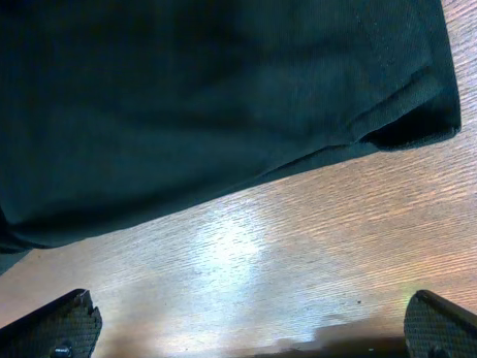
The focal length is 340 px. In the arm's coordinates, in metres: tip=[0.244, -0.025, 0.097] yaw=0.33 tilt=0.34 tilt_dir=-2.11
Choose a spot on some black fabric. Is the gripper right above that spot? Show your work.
Black fabric: at (117, 109)
Where the gripper would land: (304, 136)
Offset right in the image ~ -0.114 m
Offset up in the image ~ -0.001 m
Image right, in the arm's axes = (cos(yaw), sin(yaw)) = (cos(0.33), sin(0.33)) = (0.946, 0.324)
Image up, in the arm's axes = (-sin(yaw), cos(yaw)) = (-0.324, 0.946)
Move = offset right * image right + offset up * image up = -0.114 * (0.946, 0.324) + (-0.001) * (-0.324, 0.946) = (-0.108, -0.038) m
Target = tip + move = (0.244, -0.025) + (-0.108, -0.038) = (0.136, -0.063) m
Distance to move = sqrt((-0.108)**2 + (-0.038)**2) = 0.114 m
Lined up (within 0.02 m)? 0.114 >= 0.02, so no
